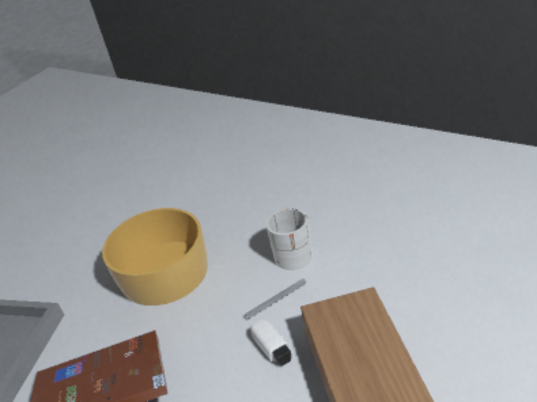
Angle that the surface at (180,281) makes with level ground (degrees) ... 85
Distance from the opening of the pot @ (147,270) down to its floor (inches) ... 1.7
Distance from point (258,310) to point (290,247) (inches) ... 2.7
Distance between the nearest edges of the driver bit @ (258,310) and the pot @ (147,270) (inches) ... 2.7
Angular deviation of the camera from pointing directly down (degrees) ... 54
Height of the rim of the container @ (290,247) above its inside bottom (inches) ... 1.7
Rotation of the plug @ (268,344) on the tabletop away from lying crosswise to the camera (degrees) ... 59
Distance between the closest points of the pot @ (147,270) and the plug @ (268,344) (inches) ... 3.6
